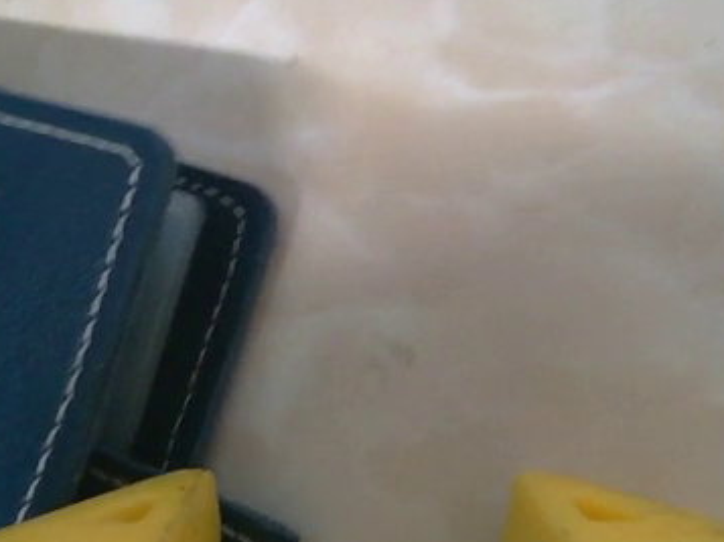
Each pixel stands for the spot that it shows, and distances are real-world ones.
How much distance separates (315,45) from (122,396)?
0.173 feet

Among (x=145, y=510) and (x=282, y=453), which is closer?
(x=145, y=510)

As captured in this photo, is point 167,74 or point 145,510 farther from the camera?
point 167,74

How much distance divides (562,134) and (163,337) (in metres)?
0.058

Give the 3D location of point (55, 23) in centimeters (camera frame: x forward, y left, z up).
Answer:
(11.6, 4.6, 3.7)

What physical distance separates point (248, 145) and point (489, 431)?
48 millimetres

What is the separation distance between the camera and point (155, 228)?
0.287ft

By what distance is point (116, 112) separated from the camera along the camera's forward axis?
0.113m

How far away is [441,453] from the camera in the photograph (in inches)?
3.91

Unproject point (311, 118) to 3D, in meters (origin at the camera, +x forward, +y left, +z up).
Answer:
(0.105, 0.007, 0.020)

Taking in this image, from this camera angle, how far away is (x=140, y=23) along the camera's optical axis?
0.112 meters

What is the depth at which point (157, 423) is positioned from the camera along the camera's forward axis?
0.107 metres

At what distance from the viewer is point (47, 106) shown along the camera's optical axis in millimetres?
92

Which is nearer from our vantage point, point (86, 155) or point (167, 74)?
point (86, 155)

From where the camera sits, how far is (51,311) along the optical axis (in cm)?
9.0

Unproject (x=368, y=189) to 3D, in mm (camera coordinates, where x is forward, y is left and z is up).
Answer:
(103, -1, 11)

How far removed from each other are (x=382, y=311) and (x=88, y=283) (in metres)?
0.036

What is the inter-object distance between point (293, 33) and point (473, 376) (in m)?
0.051

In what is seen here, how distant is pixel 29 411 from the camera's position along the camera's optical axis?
91 millimetres

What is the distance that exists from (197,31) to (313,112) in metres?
0.021

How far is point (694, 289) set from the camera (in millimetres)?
92
